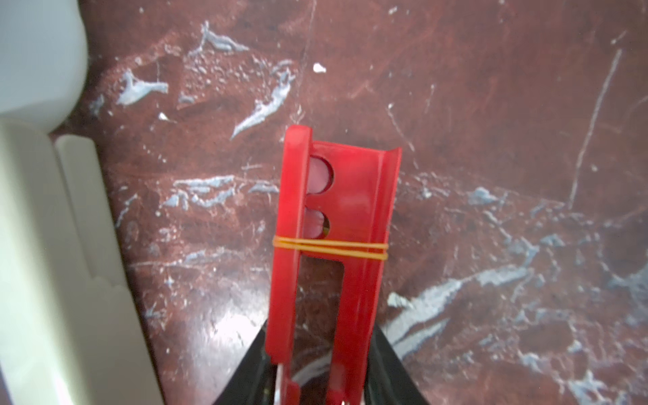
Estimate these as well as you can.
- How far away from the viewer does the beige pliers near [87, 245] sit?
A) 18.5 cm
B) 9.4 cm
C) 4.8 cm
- B) 9.4 cm
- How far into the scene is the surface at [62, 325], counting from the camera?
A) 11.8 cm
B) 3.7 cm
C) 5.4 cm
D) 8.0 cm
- D) 8.0 cm
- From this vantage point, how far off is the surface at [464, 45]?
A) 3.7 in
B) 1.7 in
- A) 3.7 in
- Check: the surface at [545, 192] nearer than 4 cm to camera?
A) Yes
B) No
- B) No
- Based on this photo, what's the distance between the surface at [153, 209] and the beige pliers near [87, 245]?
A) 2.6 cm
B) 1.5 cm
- A) 2.6 cm
